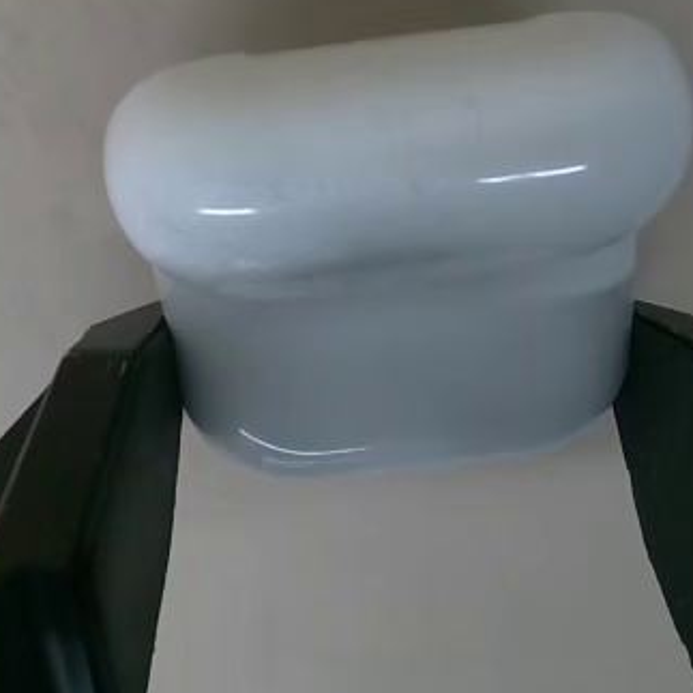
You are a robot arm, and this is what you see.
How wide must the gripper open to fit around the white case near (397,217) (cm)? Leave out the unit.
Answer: 4.7
